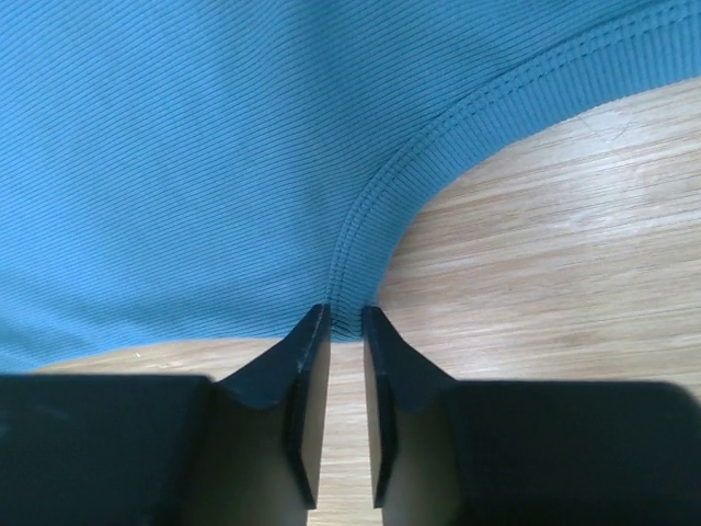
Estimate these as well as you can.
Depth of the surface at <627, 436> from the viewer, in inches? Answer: Roughly 1.3 in.
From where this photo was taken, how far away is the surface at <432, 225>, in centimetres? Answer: Looks like 14.2 cm.
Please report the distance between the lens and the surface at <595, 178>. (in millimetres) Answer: Depth: 125 mm.
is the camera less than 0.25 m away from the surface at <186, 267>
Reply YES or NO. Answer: YES
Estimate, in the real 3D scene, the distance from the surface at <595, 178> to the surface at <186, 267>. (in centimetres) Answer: I get 14.5 cm.
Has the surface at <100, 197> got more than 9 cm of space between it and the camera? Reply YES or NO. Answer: YES
